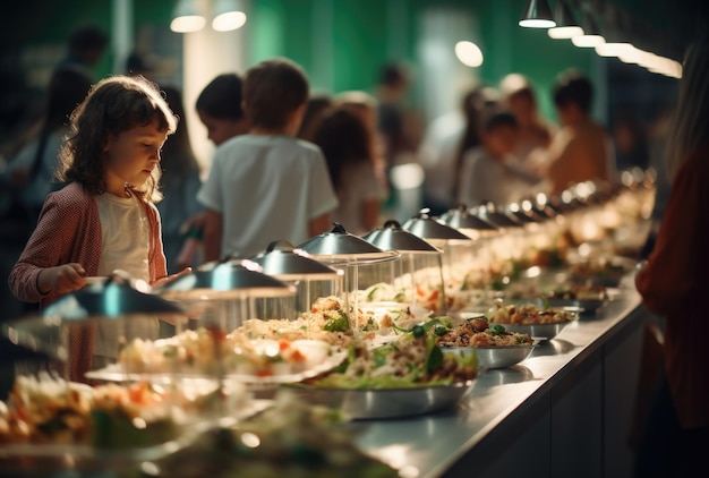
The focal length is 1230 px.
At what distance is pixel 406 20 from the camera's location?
1658cm

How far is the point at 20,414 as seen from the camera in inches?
95.1

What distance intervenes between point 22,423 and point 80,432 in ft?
0.38

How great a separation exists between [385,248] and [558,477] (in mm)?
994

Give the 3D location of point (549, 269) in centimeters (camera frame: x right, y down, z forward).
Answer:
(101, 16, 636)

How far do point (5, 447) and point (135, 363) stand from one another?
453 mm

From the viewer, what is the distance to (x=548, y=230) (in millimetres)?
6371

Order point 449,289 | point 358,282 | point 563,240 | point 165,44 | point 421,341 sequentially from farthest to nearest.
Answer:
point 165,44 > point 563,240 > point 449,289 > point 358,282 > point 421,341

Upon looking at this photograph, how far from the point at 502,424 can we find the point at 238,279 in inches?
30.6

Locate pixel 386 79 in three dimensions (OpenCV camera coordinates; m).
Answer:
(0.35, -1.74, 13.42)

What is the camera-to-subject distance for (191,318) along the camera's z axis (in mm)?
2840

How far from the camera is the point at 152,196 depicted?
375 centimetres

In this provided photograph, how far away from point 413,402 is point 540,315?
4.78ft

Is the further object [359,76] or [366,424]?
[359,76]

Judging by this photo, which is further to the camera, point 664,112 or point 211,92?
point 664,112

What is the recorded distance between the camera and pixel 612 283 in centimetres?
602

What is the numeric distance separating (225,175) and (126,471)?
296 centimetres

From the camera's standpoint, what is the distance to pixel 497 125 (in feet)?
26.6

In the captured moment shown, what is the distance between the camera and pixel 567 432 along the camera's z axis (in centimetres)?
411

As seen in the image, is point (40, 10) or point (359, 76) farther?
point (359, 76)

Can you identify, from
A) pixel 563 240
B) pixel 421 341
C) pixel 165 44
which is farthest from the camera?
pixel 165 44

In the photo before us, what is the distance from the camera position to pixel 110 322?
3457mm

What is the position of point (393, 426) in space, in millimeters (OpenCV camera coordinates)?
(92, 440, 2877)
